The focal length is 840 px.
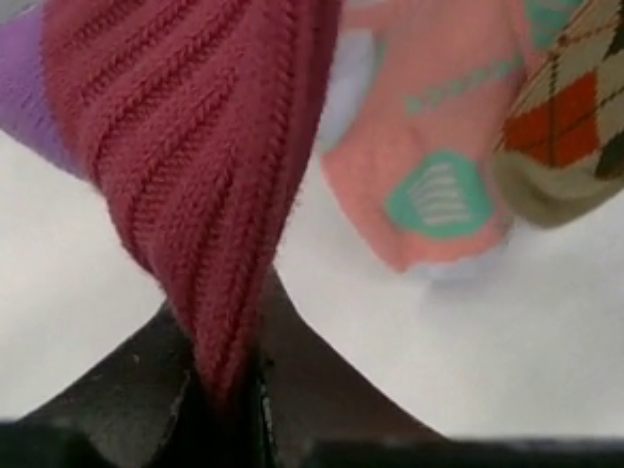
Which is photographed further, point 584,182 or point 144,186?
point 584,182

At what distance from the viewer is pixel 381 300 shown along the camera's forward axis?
1.382 feet

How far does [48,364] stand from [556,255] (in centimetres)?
25.8

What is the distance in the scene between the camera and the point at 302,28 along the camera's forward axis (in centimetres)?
7.5

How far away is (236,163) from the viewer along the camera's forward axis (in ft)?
0.275

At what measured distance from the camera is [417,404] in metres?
0.389

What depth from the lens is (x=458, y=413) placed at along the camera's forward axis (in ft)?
1.265

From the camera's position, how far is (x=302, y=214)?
1.485ft

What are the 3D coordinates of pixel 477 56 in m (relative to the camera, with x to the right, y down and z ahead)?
(0.055, -0.059, 0.278)

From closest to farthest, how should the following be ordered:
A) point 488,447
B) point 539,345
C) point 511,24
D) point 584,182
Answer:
1. point 488,447
2. point 511,24
3. point 584,182
4. point 539,345

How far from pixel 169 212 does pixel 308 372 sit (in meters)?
0.023

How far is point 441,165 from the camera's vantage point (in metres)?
0.319

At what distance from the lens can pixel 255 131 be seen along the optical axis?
81 mm

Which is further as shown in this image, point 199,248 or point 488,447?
point 199,248

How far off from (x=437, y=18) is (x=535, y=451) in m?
0.235

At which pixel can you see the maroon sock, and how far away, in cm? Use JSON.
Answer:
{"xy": [210, 65], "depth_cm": 8.7}

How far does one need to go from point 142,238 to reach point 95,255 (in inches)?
14.43

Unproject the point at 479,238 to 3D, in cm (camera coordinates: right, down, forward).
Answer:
(6.8, 0.1, 35.1)
